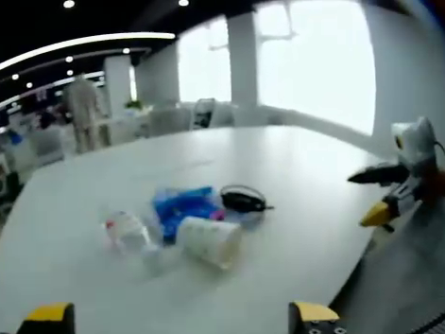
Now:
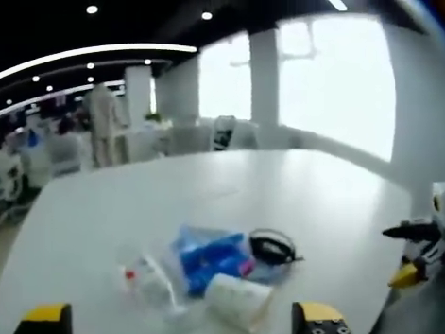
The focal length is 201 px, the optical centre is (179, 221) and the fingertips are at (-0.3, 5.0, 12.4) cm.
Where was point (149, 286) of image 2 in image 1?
[127, 232]
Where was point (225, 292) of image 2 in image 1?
[193, 230]
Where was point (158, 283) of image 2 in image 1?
[134, 227]
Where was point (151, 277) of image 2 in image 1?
[128, 224]
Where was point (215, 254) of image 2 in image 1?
[187, 205]
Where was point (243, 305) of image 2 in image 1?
[210, 239]
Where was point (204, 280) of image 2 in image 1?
[176, 224]
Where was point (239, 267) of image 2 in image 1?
[210, 215]
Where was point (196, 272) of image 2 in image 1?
[169, 220]
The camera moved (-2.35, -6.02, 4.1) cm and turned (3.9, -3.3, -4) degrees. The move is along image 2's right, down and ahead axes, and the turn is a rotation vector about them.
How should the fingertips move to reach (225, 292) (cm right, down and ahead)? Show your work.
Match in image 1: (193, 230)
Lens distortion: too large to triangulate
Estimated depth: about 24.7 cm
Right of the camera: about 6.0 cm
Down from the camera: about 9.3 cm
From the fingertips = (right, down, depth) - fingertips = (6.0, 9.3, 24.7) - (-0.3, 5.0, 12.4) = (6.3, 4.3, 12.3) cm
Between the fingers? no
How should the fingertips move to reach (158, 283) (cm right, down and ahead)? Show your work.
Match in image 1: (134, 227)
Lens distortion: small
With the camera's turn undone = (134, 227) rotated by (-3.9, 3.3, 4) degrees = (145, 238)
Disparity in y = 238 - 283 = -45 px
Pixels from centre = 238 - 221 = 17 px
Depth = (focal length * move down - pixels from centre * move ahead) / disparity = (201 * (-6.02) - 17 * 4.1) / (-45) = (-1210.02 - 69.7) / (-45) = -1279.72 / (-45) = 28.4 cm
Right of the camera: about -3.1 cm
Down from the camera: about 9.0 cm
From the fingertips = (right, down, depth) - fingertips = (-3.1, 9.0, 28.4) - (-0.3, 5.0, 12.4) = (-2.8, 4.0, 16.0) cm
Between the fingers? no
